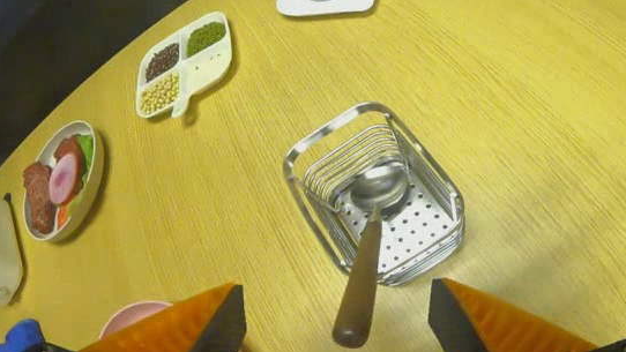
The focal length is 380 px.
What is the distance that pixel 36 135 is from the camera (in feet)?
1.976

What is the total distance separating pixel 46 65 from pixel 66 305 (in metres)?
0.474

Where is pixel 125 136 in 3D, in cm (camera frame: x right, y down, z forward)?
(-25.1, -5.4, 45.9)

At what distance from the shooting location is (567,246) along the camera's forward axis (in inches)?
8.55

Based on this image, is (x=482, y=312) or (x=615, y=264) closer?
(x=482, y=312)

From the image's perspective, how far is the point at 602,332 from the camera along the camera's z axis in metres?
0.182

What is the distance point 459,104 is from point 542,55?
0.321 feet

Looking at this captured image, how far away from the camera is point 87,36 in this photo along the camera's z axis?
0.536 meters

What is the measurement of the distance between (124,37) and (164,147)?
33.7 centimetres

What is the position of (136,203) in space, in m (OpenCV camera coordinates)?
(-0.199, 0.039, 0.395)

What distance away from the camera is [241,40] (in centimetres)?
44.8

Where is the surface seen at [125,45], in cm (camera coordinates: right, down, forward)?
(-34.7, -26.1, 58.9)

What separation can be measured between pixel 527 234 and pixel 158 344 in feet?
0.779

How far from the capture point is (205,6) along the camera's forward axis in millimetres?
529

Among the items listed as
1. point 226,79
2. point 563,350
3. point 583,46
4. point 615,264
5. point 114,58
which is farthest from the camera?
point 114,58

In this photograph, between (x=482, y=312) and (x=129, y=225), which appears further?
(x=129, y=225)

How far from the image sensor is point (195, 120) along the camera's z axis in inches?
16.25

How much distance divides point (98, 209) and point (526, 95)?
48.2 centimetres

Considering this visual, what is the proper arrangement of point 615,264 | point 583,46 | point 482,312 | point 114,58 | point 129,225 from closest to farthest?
1. point 482,312
2. point 615,264
3. point 583,46
4. point 129,225
5. point 114,58

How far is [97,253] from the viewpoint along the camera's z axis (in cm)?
38.8

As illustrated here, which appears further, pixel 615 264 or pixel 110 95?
pixel 110 95

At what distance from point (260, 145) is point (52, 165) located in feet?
1.237

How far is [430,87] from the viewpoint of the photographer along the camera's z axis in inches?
12.24
